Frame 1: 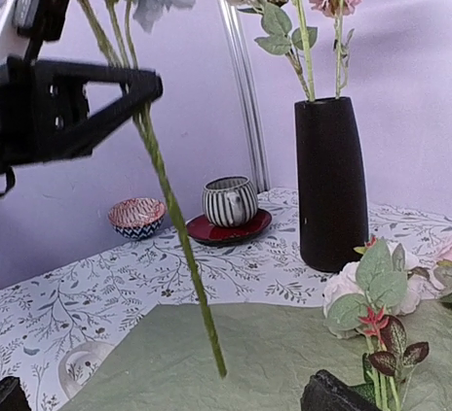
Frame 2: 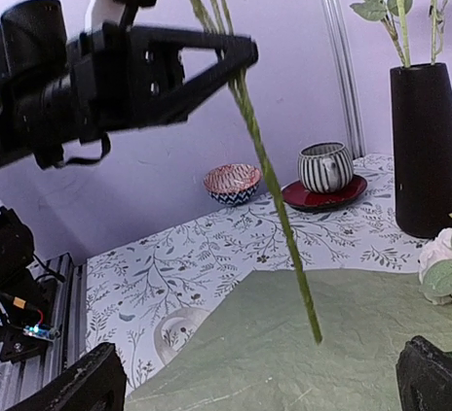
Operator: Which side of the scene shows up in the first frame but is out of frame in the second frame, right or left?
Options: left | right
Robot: right
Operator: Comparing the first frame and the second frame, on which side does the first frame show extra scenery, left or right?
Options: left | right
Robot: right
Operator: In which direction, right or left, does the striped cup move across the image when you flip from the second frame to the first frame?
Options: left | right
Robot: left
